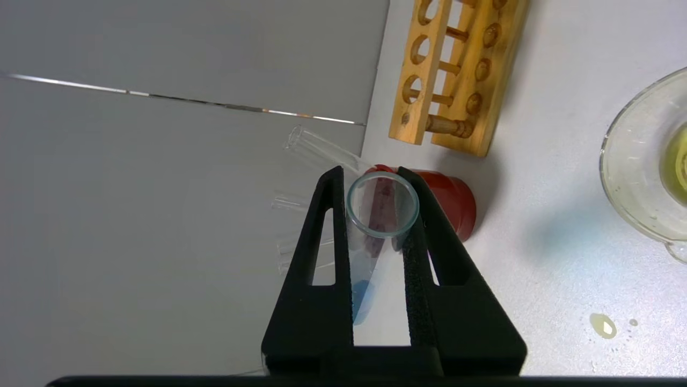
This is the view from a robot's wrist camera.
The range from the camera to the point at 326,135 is 0.48 m.
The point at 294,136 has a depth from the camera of 0.46 m.
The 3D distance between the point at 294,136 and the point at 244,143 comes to 0.07 m.
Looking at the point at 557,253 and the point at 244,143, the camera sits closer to the point at 557,253.
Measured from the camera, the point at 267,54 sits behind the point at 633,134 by 0.20 m.
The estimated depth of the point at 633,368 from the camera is 0.21 m.
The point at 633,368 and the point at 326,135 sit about 0.38 m from each other.
